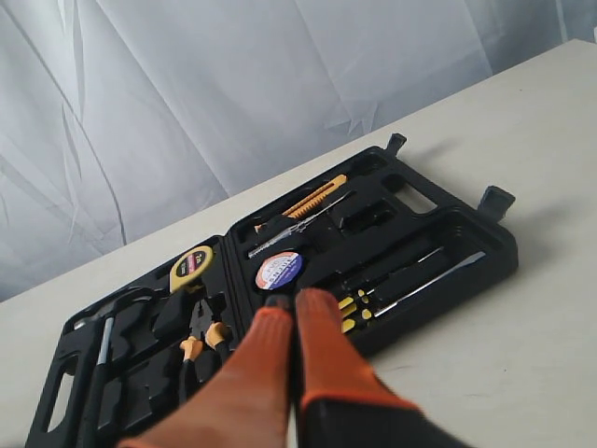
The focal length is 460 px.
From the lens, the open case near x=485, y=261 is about 32.7 centimeters away.
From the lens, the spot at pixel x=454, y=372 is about 29.1 centimeters away.
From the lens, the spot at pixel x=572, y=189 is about 37.5 centimeters away.
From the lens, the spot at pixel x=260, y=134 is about 72.2 centimeters away.
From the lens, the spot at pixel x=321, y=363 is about 8.3 centimeters away.
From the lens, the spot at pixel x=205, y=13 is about 61.6 centimeters away.
